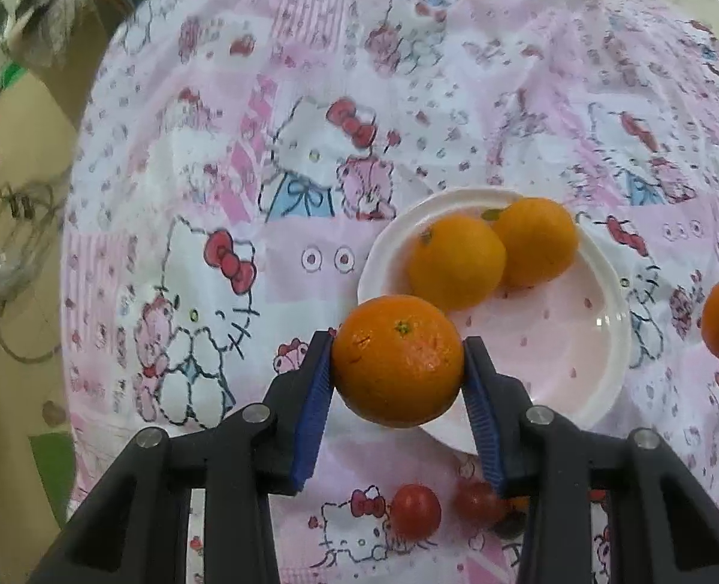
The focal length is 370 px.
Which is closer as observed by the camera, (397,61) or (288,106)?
(288,106)

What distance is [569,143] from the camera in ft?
0.968

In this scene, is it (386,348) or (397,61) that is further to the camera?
(397,61)

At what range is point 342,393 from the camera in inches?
4.32

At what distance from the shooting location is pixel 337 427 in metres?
0.215

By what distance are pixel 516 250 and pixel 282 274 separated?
15.6cm

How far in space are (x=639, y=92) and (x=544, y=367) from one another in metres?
0.374

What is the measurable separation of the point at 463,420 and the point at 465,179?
179 mm

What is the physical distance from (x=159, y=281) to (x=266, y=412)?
193 mm

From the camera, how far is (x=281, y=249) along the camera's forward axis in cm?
25.0

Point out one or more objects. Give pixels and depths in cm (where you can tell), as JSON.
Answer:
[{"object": "cluttered floor", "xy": [5, 239]}, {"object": "pink cartoon-print cloth", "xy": [395, 107], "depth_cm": 29.7}]

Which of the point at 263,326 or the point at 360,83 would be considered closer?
the point at 263,326

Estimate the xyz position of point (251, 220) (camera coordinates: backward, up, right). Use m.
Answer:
(-0.257, 0.050, -0.079)

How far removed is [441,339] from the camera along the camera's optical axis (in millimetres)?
106

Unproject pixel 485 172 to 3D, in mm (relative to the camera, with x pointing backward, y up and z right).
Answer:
(-276, 96, 102)

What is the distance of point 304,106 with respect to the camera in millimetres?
302

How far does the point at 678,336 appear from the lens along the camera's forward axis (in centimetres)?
23.8

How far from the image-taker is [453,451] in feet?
0.717
